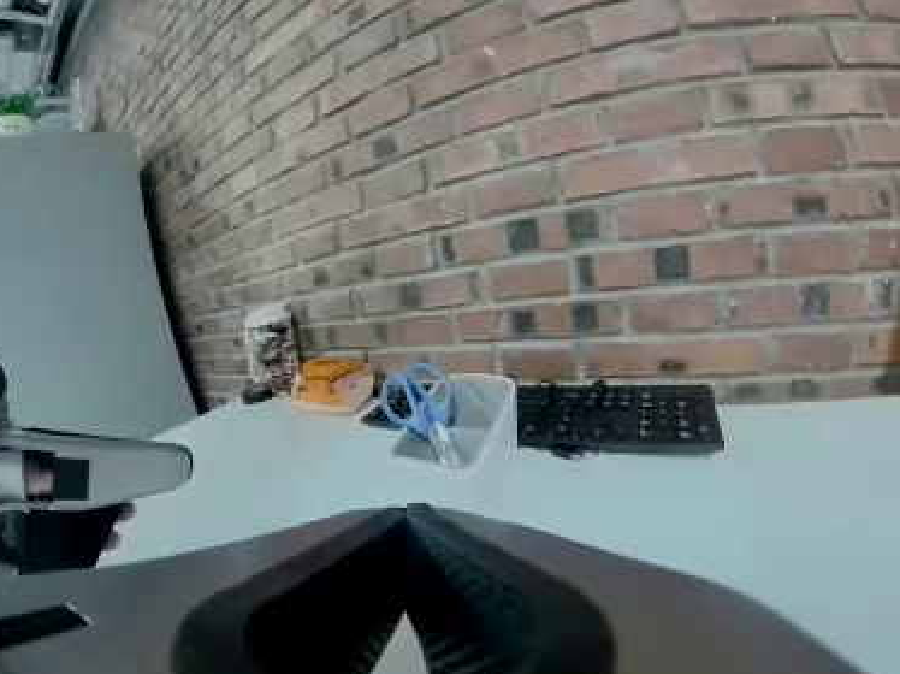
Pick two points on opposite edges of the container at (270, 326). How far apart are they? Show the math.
Actual span ≈ 17.0 cm
Edge pixels: (267, 307), (277, 393)
Span in pixels = sqrt((277 - 267)^2 + (393 - 307)^2) = 87 px
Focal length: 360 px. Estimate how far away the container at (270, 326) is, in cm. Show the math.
Distance = focal length * actual span / span in pixels = 360 * 17.0 / 87 = 70.3 cm
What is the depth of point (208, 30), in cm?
64.6
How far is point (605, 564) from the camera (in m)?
0.068
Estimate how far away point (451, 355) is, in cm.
55.5
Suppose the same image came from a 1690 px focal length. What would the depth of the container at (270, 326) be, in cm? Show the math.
Distance = focal length * actual span / span in pixels = 1690 * 17.0 / 87 = 330.2 cm
